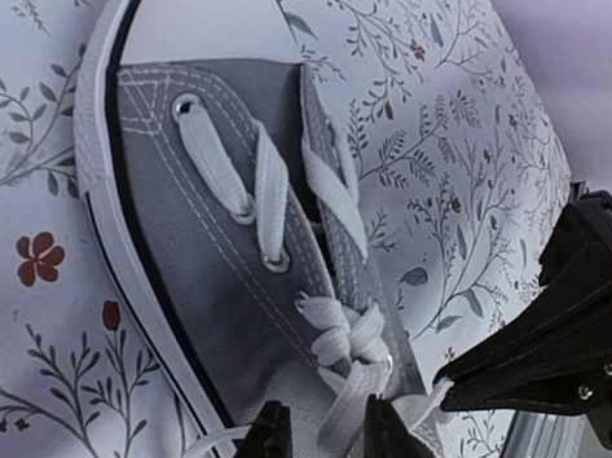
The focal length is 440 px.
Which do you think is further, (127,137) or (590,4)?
(590,4)

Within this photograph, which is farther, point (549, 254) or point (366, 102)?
point (366, 102)

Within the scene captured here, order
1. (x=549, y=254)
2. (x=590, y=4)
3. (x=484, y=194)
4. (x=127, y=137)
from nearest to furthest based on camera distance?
(x=127, y=137) < (x=549, y=254) < (x=484, y=194) < (x=590, y=4)

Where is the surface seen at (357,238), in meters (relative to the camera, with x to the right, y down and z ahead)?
(0.015, 0.003, 0.124)

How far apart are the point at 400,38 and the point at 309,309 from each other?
0.777ft

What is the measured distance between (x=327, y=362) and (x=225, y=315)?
3.3 cm

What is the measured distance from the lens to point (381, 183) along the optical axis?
234mm

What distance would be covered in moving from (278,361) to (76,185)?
0.085m

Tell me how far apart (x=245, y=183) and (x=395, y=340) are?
0.067m

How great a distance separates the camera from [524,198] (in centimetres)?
37.3

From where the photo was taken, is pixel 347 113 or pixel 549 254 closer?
pixel 549 254

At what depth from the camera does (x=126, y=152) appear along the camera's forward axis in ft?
0.379

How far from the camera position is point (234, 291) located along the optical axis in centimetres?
12.4

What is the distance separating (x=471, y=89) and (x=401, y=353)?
286 millimetres

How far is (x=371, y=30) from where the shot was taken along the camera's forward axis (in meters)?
0.261

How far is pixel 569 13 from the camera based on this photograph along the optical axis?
1.440 feet

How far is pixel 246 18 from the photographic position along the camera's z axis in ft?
0.431

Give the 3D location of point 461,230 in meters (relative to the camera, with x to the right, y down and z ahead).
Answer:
(0.103, 0.002, 0.281)

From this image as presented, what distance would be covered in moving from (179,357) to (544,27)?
57.0 cm

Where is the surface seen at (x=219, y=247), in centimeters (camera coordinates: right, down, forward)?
(-2.4, 0.5, 12.2)

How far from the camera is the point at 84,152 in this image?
0.119 m

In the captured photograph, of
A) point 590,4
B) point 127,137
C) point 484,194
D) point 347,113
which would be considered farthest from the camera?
point 590,4

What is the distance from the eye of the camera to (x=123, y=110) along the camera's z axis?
11.5 cm
